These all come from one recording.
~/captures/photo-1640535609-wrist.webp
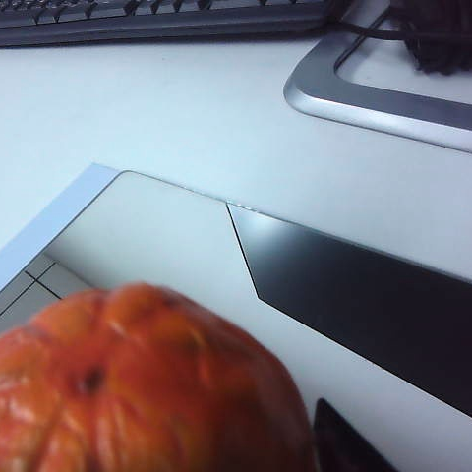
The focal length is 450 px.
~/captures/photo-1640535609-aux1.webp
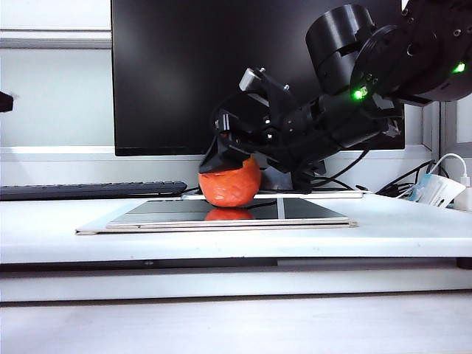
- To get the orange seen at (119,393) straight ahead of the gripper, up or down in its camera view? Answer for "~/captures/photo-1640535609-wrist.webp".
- Move the hand up.
